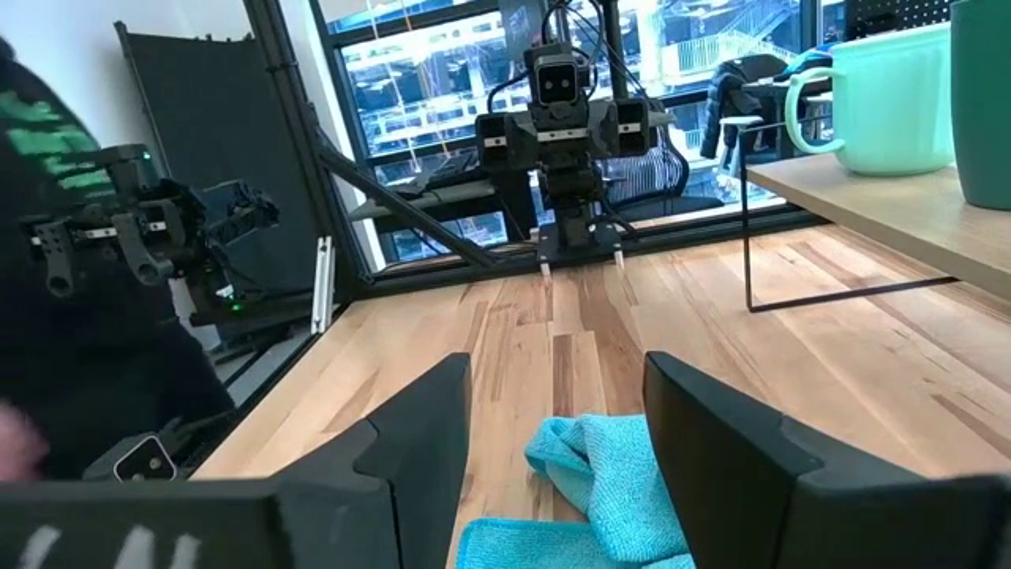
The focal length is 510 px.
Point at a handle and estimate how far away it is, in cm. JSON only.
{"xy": [823, 71], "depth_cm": 35.2}
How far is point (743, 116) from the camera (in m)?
3.15
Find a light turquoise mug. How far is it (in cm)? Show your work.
Pixel: (890, 71)
Opposite edges: (866, 39), (870, 175)
Span in the image = √((870 − 866)² + (175 − 39)²) = 136 px
Physical span ≈ 9.0 cm
Depth = focal length × physical span ÷ span in the image = 510 × 9.0 ÷ 136 = 33.8 cm
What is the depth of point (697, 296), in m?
0.58
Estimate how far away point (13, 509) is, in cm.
3.4
